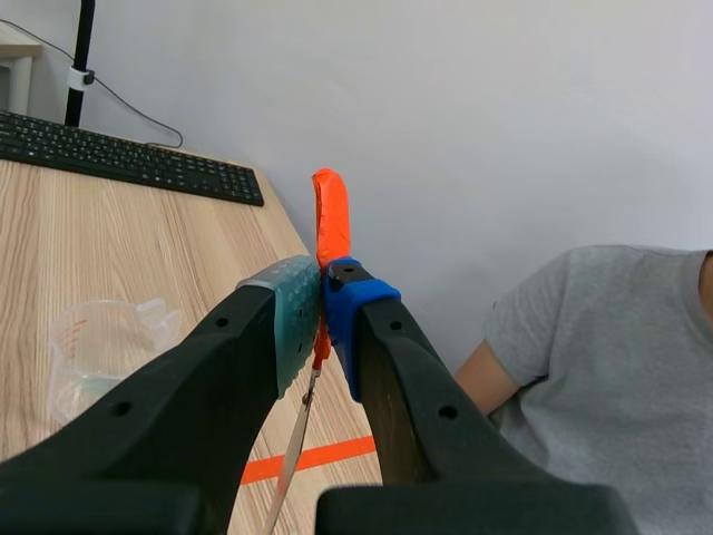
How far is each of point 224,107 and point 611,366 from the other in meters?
0.85

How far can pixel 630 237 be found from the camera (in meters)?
0.86

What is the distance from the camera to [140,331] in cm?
42.1

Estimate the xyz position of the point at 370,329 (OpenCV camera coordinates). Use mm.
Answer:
(2, 13, 91)

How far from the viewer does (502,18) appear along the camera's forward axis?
747 millimetres

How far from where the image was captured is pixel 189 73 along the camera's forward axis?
895 millimetres

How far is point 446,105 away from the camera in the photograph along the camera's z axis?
2.708 ft

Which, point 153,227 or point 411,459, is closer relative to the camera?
point 411,459

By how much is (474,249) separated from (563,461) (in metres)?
0.44

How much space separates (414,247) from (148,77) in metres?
0.68

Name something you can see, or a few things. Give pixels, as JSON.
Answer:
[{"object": "orange-tipped clip", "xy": [330, 219]}]

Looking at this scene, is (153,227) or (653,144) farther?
(653,144)

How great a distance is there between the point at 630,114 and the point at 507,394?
1.770 ft

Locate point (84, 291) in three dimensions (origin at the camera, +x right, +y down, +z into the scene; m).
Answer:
(-0.320, 0.030, 0.496)

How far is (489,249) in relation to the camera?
92.7 cm

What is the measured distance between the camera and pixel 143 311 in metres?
0.41

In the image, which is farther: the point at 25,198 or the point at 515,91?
the point at 515,91

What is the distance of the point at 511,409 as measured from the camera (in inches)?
28.74
